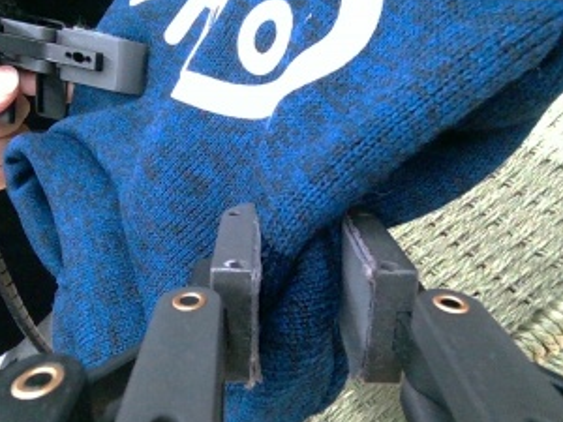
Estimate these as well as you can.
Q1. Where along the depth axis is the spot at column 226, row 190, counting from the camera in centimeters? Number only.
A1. 11.5

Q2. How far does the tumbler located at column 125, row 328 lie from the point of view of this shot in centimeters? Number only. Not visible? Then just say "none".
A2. none

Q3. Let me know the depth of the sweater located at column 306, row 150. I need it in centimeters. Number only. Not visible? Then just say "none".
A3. 8.8

